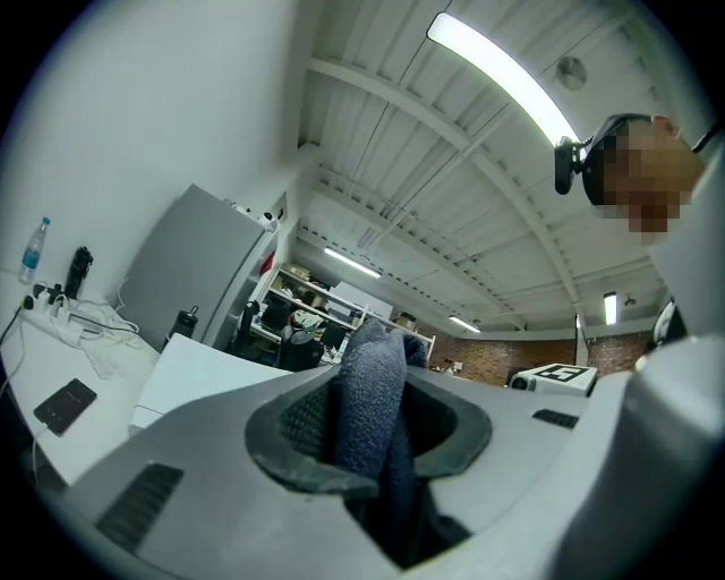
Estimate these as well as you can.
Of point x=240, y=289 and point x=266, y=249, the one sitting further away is point x=266, y=249.
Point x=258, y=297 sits 290 centimeters from the camera.
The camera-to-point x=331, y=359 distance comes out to 254 centimeters.
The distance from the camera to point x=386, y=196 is 207 centimeters.
